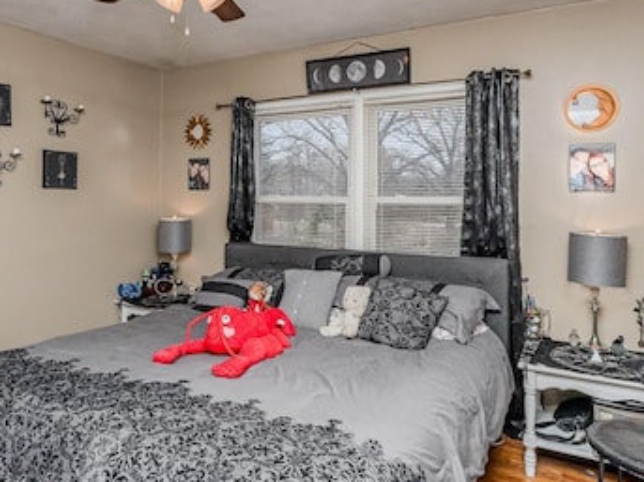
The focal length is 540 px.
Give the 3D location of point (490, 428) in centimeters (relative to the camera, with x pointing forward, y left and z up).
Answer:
(275, -78, -87)

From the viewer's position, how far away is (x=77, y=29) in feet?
11.9

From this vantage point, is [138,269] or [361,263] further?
[138,269]

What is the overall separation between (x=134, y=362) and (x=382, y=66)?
2623 mm

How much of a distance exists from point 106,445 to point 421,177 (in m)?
2.75

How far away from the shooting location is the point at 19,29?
3584 mm

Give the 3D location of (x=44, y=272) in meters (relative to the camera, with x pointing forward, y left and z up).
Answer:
(3.94, 2.07, -0.23)

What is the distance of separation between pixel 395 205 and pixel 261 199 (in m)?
1.19

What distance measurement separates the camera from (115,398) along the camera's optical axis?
2.12 meters

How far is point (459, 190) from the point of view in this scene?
3795 mm

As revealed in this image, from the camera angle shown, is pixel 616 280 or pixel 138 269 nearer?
pixel 616 280

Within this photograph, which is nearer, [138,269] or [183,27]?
[183,27]

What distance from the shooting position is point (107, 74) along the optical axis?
14.1 feet

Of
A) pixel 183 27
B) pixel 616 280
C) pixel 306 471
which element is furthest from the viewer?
pixel 183 27

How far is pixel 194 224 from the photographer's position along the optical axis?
4.82 m

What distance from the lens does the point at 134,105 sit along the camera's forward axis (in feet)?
15.0

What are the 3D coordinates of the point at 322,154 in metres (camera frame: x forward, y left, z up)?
(4.29, 0.01, 0.70)

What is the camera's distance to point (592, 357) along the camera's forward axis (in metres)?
3.16

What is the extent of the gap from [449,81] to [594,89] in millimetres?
877

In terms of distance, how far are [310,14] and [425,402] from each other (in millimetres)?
2460

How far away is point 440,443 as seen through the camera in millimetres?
2080

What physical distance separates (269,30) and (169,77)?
1.50 m

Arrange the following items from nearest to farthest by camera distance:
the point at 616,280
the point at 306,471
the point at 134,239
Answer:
the point at 306,471
the point at 616,280
the point at 134,239
